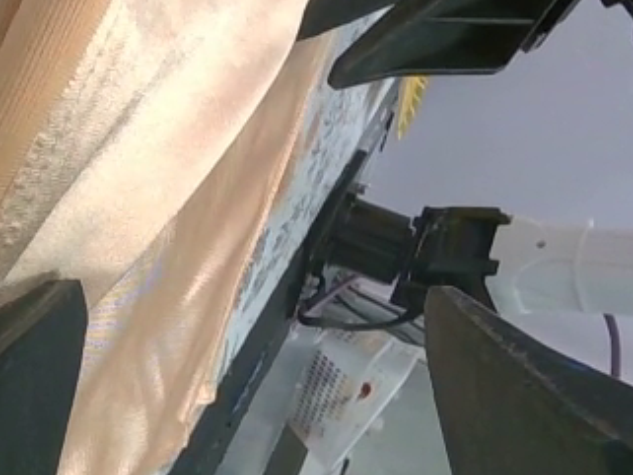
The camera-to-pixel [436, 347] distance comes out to 141 mm.
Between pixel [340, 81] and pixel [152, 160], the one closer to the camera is pixel [152, 160].
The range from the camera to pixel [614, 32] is 791 mm.
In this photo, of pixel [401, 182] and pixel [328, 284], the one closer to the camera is pixel [328, 284].
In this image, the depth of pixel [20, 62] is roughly 95 mm.
